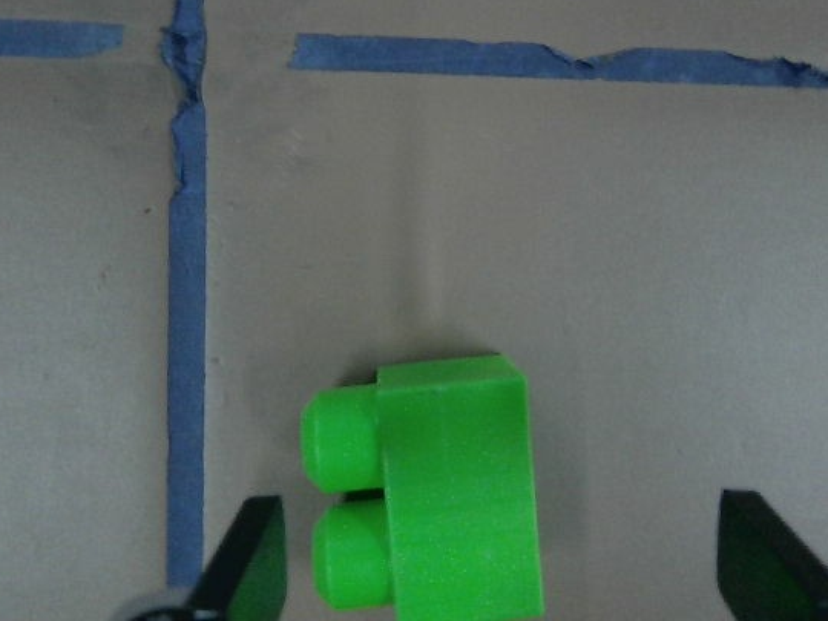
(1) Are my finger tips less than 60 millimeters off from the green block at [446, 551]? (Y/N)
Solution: Y
